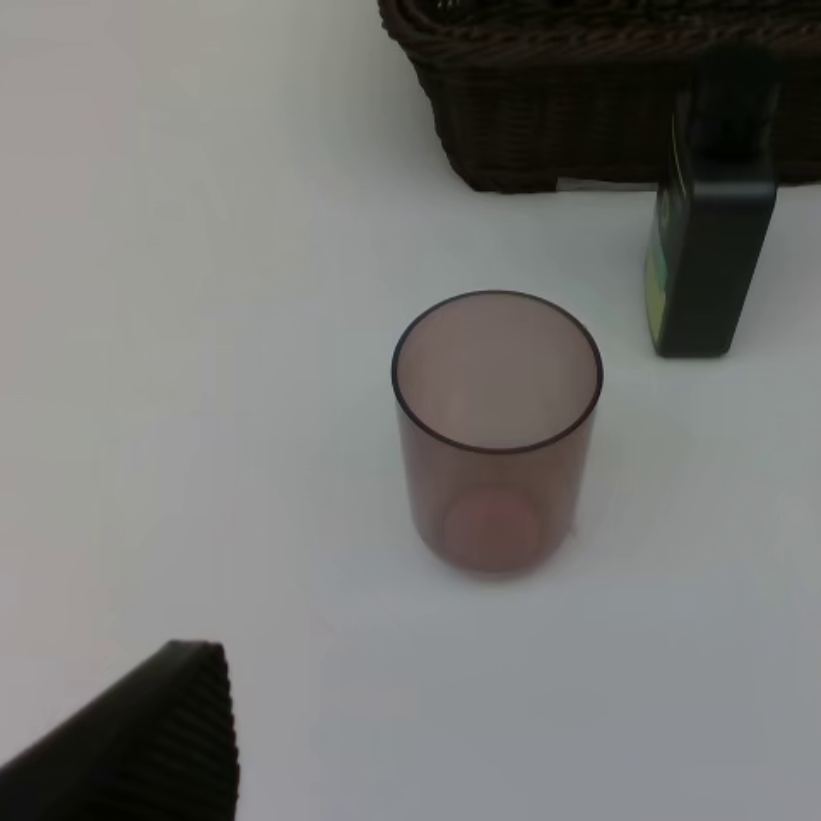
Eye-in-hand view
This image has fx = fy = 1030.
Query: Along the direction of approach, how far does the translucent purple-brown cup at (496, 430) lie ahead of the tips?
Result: 276 mm in the pointing direction.
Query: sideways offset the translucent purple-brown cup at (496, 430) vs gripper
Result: For the translucent purple-brown cup at (496, 430): 18 mm to the left.
